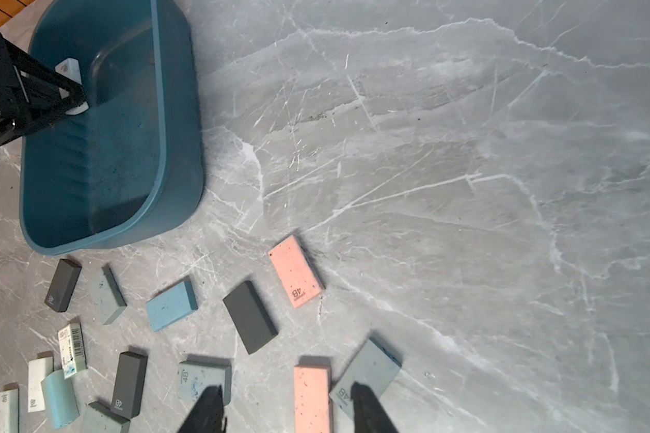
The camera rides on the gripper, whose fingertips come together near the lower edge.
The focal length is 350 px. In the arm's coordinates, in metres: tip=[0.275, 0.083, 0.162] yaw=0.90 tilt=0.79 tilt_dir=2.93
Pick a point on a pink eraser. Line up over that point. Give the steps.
Pink eraser: pixel (296, 275)
Going straight down, the gripper lands at: (381, 341)
Gap right in the image ≈ -0.058 m
Gap up in the image ≈ 0.039 m
Image right, in the arm's axes = (cos(yaw), sin(yaw)) = (cos(0.90), sin(0.90)) = (0.622, 0.783)
Image up, in the arm's axes = (-sin(yaw), cos(yaw)) = (-0.783, 0.622)
Move = gap right × image right + gap up × image up = -0.058 × (0.622, 0.783) + 0.039 × (-0.783, 0.622) = (-0.067, -0.021) m
Goal = tip + move = (0.275, 0.083) + (-0.067, -0.021) = (0.208, 0.062) m
Length of the move = √((-0.067)² + (-0.021)²) = 0.070 m
Lined up already (within 0.02 m)? 0.070 ≥ 0.02, so no
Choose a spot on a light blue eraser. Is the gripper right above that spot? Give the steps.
Light blue eraser: pixel (172, 303)
Going straight down, the gripper lands at: (381, 341)
Gap right in the image ≈ -0.169 m
Gap up in the image ≈ 0.019 m
Image right, in the arm's axes = (cos(yaw), sin(yaw)) = (cos(0.90), sin(0.90)) = (0.622, 0.783)
Image up, in the arm's axes = (-sin(yaw), cos(yaw)) = (-0.783, 0.622)
Move = gap right × image right + gap up × image up = -0.169 × (0.622, 0.783) + 0.019 × (-0.783, 0.622) = (-0.120, -0.121) m
Goal = tip + move = (0.275, 0.083) + (-0.120, -0.121) = (0.155, -0.038) m
Length of the move = √((-0.120)² + (-0.121)²) = 0.170 m
Lined up (within 0.02 m)? 0.170 ≥ 0.02, so no
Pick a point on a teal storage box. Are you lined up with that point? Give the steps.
Teal storage box: pixel (110, 168)
Going straight down, the gripper lands at: (381, 341)
Gap right in the image ≈ -0.267 m
Gap up in the image ≈ 0.143 m
Image right, in the arm's axes = (cos(yaw), sin(yaw)) = (cos(0.90), sin(0.90)) = (0.622, 0.783)
Image up, in the arm's axes = (-sin(yaw), cos(yaw)) = (-0.783, 0.622)
Move = gap right × image right + gap up × image up = -0.267 × (0.622, 0.783) + 0.143 × (-0.783, 0.622) = (-0.278, -0.120) m
Goal = tip + move = (0.275, 0.083) + (-0.278, -0.120) = (-0.003, -0.037) m
Length of the move = √((-0.278)² + (-0.120)²) = 0.303 m
Lined up (within 0.02 m)? 0.303 ≥ 0.02, so no
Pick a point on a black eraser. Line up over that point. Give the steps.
Black eraser: pixel (244, 306)
Going straight down, the gripper lands at: (381, 341)
Gap right in the image ≈ -0.100 m
Gap up in the image ≈ 0.019 m
Image right, in the arm's axes = (cos(yaw), sin(yaw)) = (cos(0.90), sin(0.90)) = (0.622, 0.783)
Image up, in the arm's axes = (-sin(yaw), cos(yaw)) = (-0.783, 0.622)
Move = gap right × image right + gap up × image up = -0.100 × (0.622, 0.783) + 0.019 × (-0.783, 0.622) = (-0.077, -0.066) m
Goal = tip + move = (0.275, 0.083) + (-0.077, -0.066) = (0.198, 0.017) m
Length of the move = √((-0.077)² + (-0.066)²) = 0.101 m
Lined up already (within 0.02 m)? 0.101 ≥ 0.02, so no
